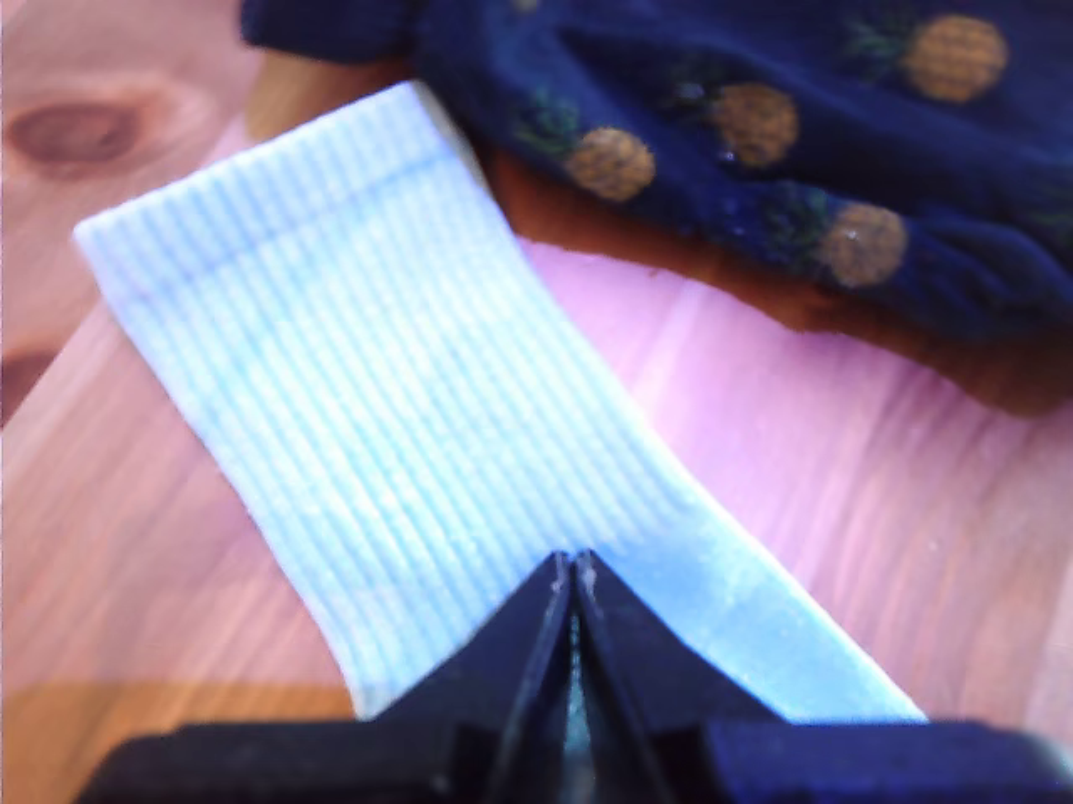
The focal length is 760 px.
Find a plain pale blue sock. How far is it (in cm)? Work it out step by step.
Pixel: (403, 417)
Opposite edges: (315, 618), (615, 380)
Size in pixels = √((615 - 315)² + (618 - 380)²) = 383 px
Actual size ≈ 6.6 cm
Depth = focal length × actual size / size in pixels = 760 × 6.6 / 383 = 13.1 cm
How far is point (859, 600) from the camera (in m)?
0.137
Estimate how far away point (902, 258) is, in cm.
13.3
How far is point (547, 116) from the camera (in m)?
0.126
